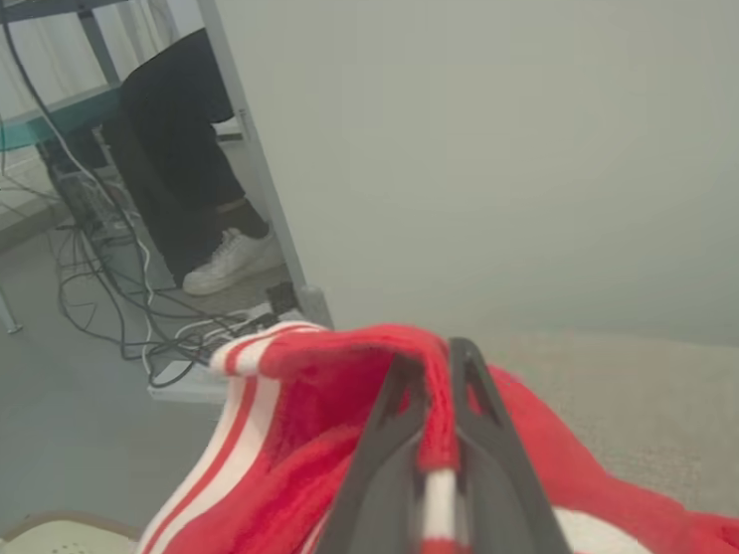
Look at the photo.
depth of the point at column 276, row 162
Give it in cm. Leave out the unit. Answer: 68.0
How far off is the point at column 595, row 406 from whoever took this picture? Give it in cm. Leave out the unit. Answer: 28.1
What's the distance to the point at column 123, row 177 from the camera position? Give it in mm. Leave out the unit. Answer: 1210
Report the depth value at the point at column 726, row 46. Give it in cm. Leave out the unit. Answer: 41.2
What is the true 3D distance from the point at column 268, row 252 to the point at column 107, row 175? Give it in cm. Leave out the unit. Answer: 46.9
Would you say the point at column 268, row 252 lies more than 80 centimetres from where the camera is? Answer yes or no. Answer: yes
